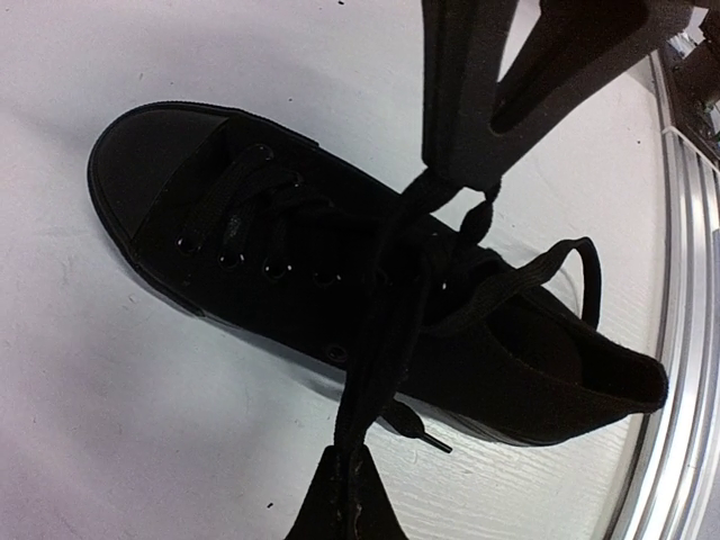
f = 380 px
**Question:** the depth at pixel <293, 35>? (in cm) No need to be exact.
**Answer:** 22 centimeters

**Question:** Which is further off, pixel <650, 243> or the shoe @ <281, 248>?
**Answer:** pixel <650, 243>

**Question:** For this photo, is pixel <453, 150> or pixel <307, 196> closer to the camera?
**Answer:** pixel <453, 150>

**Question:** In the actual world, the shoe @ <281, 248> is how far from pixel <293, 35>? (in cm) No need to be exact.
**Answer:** 18 centimeters

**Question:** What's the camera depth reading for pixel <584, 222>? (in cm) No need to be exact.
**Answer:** 21 centimeters

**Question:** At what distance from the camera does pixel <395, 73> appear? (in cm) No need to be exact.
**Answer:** 22 centimeters

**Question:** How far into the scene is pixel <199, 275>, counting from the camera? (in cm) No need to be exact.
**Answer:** 12 centimeters

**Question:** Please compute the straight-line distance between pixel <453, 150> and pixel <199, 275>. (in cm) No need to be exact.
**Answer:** 9 centimeters

